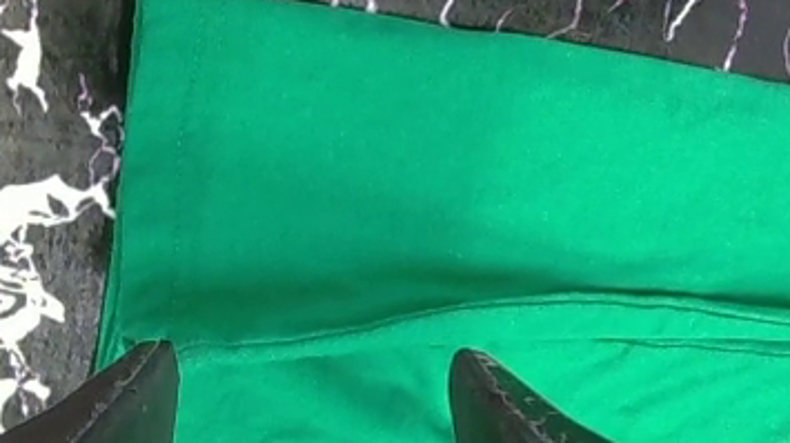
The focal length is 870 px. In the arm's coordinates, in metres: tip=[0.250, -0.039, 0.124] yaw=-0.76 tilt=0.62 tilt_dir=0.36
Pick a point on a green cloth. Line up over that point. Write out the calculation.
Green cloth: at (762, 281)
Where the gripper would land: (201, 207)
Offset right in the picture: about 0.206 m
Offset up in the picture: about -0.043 m
Picture right, in the arm's axes = (cos(yaw), sin(yaw)) = (cos(-0.76), sin(-0.76)) = (0.725, -0.689)
Picture up, in the arm's axes = (-sin(yaw), cos(yaw)) = (0.689, 0.725)
Move = offset right * picture right + offset up * picture up = 0.206 * (0.725, -0.689) + (-0.043) * (0.689, 0.725) = (0.120, -0.173) m
New position = tip + move = (0.250, -0.039) + (0.120, -0.173) = (0.370, -0.212) m
Length of the move = sqrt(0.120^2 + (-0.173)^2) = 0.211 m
Lined up to begin with (within 0.02 m)? 0.211 >= 0.02, so no
